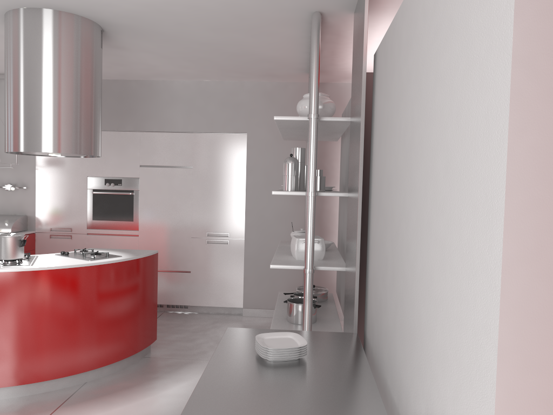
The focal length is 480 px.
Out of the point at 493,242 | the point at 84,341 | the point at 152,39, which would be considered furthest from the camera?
the point at 152,39

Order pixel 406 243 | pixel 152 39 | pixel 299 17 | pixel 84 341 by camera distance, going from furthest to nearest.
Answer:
pixel 152 39 > pixel 84 341 > pixel 299 17 > pixel 406 243

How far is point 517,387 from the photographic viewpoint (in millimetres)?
883

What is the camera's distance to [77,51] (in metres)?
3.29

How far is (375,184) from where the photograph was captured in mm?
2450

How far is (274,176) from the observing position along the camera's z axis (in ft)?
17.3

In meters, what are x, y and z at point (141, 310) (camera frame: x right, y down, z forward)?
(-1.10, 0.84, 3.88)

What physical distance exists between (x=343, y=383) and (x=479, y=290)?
43.5 inches

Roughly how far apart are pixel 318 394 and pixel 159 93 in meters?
4.27

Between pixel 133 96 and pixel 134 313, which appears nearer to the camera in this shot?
pixel 134 313

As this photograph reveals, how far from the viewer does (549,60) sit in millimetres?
854

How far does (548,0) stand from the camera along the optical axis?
0.85m

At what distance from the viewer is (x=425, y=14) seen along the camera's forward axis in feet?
4.90

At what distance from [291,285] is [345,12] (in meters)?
3.09

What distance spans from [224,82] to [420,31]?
155 inches

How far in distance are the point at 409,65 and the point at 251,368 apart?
1.38 m

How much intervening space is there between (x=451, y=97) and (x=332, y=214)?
13.4ft

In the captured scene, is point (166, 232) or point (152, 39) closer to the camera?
point (152, 39)

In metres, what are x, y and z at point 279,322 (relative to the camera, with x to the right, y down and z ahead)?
(0.02, 0.89, 3.70)

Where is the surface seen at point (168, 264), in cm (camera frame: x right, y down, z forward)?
(-122, 64, 539)

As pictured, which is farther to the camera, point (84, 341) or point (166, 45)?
point (166, 45)

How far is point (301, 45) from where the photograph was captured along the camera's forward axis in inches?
151

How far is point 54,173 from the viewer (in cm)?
542
